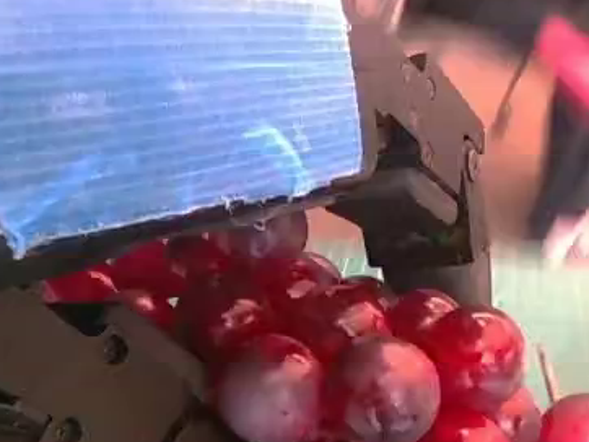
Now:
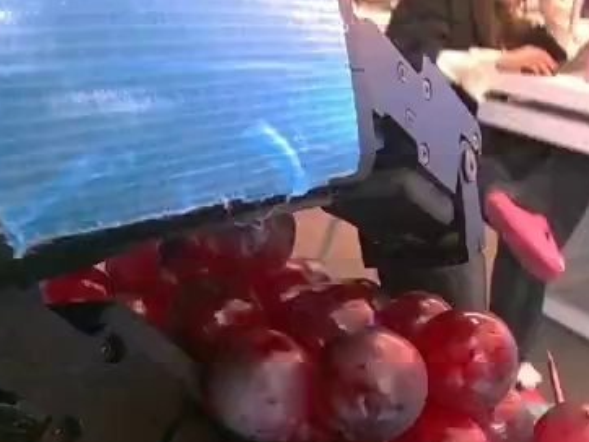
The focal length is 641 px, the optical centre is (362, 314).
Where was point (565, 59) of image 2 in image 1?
out of view
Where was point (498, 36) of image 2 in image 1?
out of view
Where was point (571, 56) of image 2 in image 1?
out of view
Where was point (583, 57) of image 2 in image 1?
out of view
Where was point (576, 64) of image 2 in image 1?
out of view
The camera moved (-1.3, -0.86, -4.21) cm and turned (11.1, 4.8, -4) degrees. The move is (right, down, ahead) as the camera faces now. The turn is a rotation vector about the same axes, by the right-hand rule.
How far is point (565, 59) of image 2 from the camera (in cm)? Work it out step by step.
In image 1: out of view, so can't triangulate
Depth ≈ 175.9 cm
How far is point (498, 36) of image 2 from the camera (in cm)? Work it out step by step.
In image 1: out of view, so can't triangulate
Depth ≈ 174.3 cm
